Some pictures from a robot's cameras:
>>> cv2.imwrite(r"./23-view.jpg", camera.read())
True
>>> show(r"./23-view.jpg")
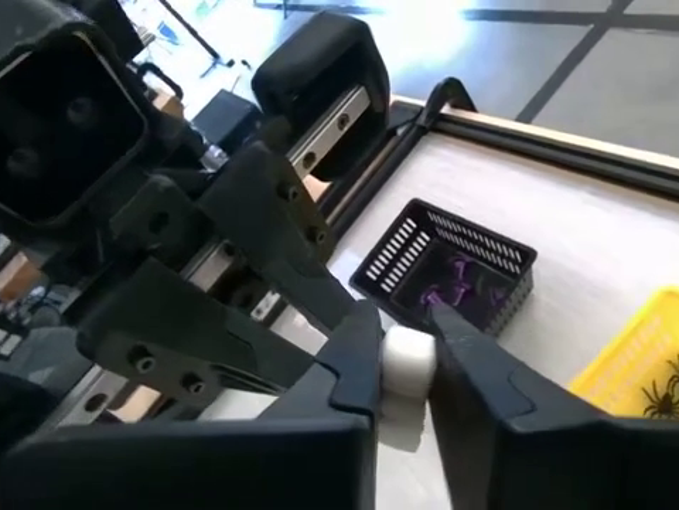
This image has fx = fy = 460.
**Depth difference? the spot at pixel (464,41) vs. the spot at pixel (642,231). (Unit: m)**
approximately 1.711 m

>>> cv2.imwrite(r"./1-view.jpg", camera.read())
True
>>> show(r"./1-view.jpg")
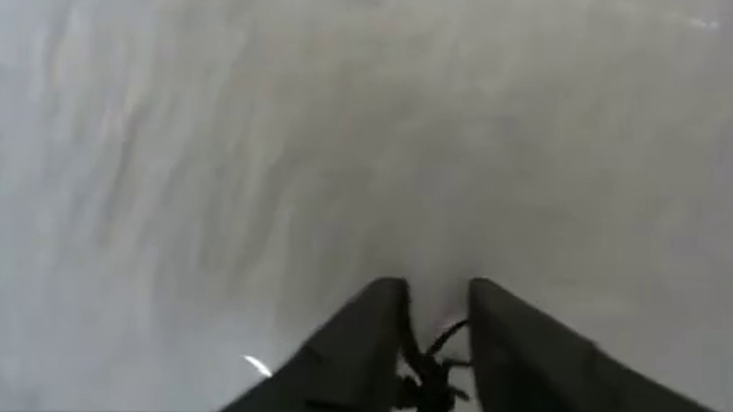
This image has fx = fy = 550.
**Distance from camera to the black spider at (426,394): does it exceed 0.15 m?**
no

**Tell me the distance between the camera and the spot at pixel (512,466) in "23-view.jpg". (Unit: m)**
approximately 0.061 m

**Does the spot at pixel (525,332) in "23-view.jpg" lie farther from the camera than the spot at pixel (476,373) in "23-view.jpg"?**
yes

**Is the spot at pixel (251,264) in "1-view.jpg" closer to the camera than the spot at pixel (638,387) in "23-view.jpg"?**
yes

